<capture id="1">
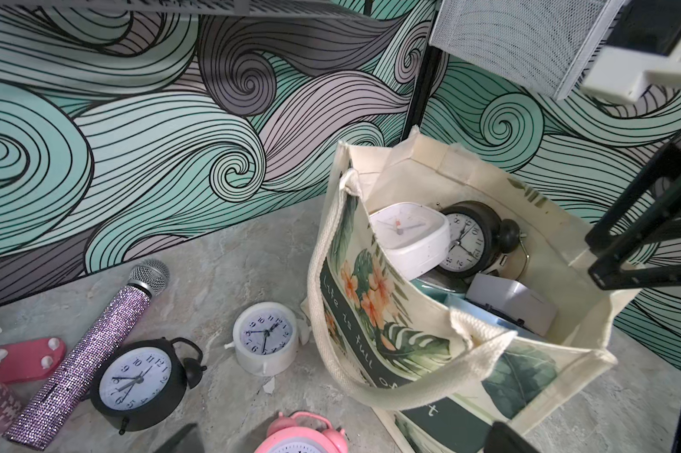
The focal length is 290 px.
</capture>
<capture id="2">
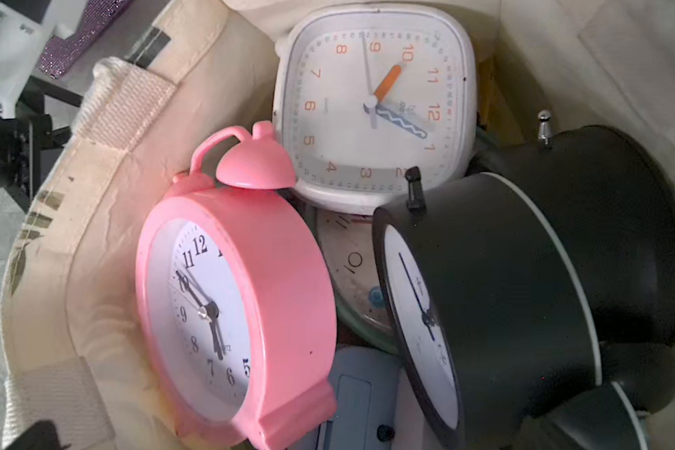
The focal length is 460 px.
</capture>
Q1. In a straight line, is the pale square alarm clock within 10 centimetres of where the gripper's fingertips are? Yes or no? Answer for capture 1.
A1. no

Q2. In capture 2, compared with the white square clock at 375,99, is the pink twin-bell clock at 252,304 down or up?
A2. down

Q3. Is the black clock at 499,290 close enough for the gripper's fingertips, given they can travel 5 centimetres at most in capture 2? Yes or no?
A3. no

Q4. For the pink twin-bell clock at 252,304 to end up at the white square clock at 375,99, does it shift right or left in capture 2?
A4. right

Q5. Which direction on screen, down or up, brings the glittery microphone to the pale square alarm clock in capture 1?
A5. up

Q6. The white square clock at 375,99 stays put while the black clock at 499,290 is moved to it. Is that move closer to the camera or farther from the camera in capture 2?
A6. farther

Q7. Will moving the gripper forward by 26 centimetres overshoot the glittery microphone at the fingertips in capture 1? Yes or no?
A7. yes

